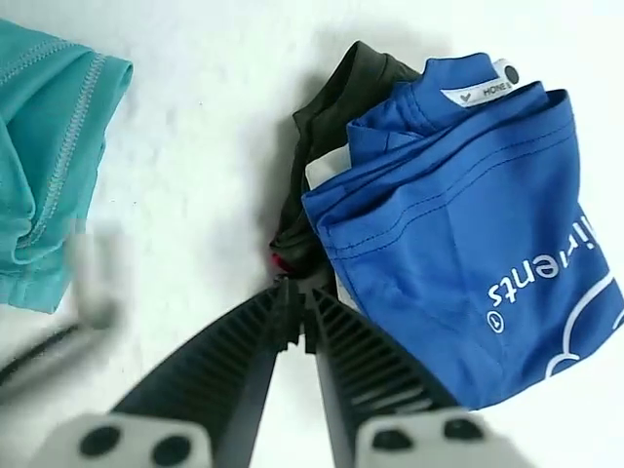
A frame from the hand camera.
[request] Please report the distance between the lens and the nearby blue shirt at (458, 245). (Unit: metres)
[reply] 0.218 metres
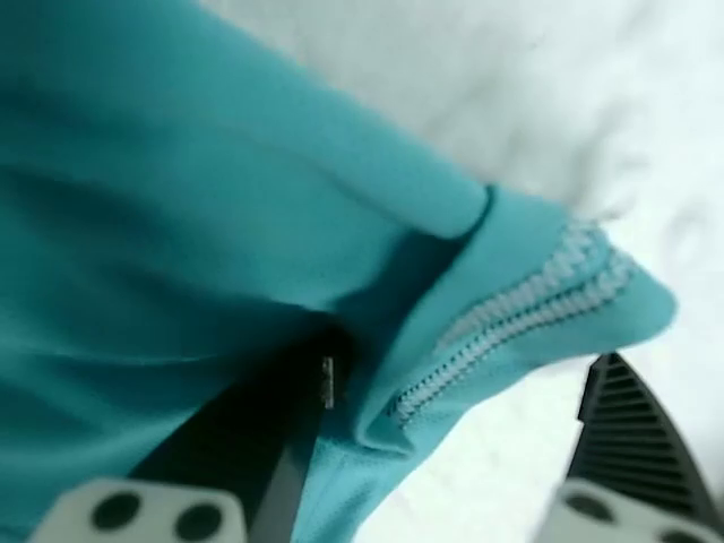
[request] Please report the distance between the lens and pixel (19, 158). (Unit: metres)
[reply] 0.088 metres
